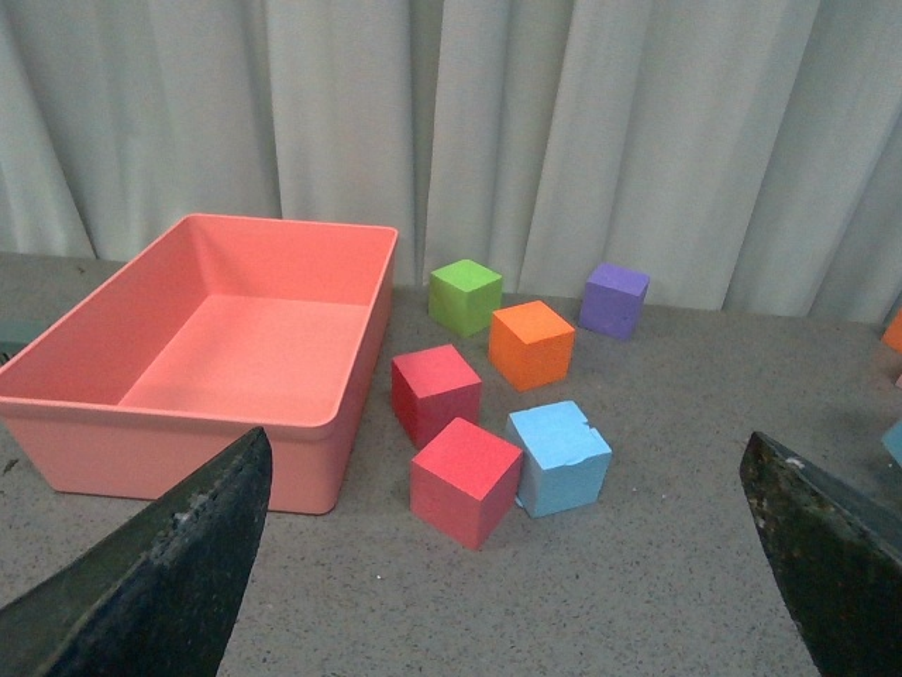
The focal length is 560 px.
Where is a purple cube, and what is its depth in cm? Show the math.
Location: (615, 289)
Edge pixels: (603, 333), (622, 268)
Apparent span = √((622 − 603)² + (333 − 268)²) = 68 px
Real span ≈ 7.9 cm
Depth = focal length × real span / apparent span = 560 × 7.9 / 68 = 65.1 cm
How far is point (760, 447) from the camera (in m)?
0.10
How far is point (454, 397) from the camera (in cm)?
47.0
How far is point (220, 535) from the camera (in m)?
0.08
